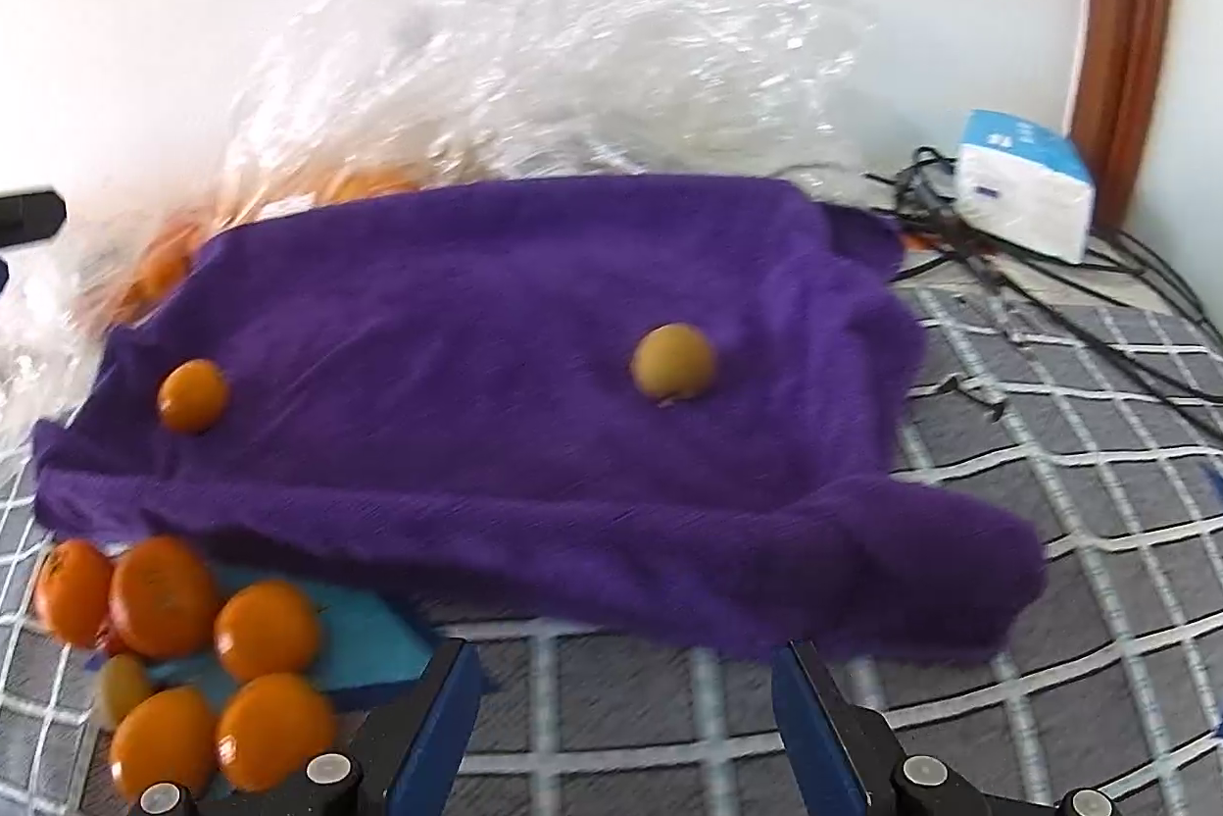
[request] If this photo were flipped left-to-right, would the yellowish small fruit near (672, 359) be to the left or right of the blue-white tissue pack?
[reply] Right
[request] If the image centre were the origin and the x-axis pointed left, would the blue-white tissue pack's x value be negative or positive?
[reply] Negative
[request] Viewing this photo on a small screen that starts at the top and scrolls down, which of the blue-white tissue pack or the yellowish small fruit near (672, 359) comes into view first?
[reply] The blue-white tissue pack
